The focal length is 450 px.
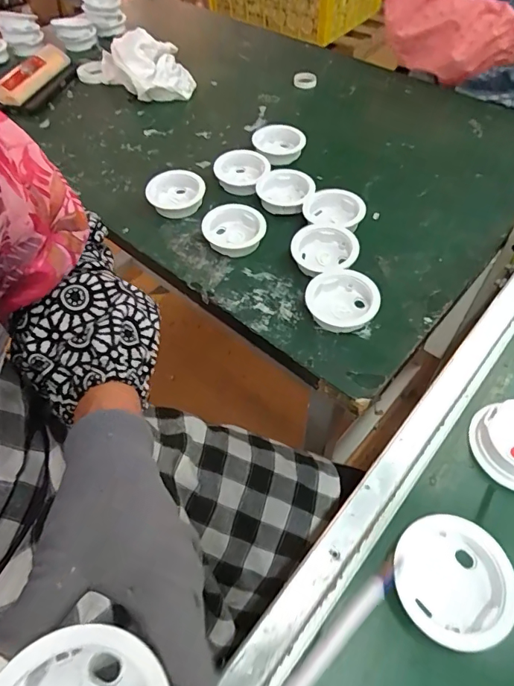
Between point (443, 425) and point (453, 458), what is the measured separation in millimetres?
28

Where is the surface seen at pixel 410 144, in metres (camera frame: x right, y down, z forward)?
(0.232, -0.300, 0.678)

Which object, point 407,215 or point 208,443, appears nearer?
point 208,443

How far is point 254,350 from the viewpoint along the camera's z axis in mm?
1313

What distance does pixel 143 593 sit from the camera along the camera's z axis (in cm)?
19.9

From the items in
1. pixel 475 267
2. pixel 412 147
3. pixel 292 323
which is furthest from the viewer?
pixel 412 147

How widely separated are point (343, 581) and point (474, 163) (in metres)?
0.604

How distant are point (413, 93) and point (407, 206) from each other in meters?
0.351

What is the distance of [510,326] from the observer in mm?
439

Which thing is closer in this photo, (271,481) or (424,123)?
(271,481)

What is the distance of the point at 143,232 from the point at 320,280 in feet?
0.789

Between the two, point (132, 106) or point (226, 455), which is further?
point (132, 106)

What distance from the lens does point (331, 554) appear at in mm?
310

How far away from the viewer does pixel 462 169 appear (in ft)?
2.107

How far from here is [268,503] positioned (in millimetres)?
507

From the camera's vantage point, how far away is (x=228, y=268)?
528 millimetres

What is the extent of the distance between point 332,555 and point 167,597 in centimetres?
14.6

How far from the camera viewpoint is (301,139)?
65.0 cm

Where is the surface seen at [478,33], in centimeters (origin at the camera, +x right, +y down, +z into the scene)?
(38.2, -53.4, 77.0)

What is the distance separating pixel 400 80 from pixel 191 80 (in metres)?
0.381

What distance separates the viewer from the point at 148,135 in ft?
2.307

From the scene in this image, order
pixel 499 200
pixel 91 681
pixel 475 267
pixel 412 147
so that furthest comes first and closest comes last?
pixel 412 147, pixel 499 200, pixel 475 267, pixel 91 681

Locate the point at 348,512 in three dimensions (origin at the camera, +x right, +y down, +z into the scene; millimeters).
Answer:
(66, 121, 326)
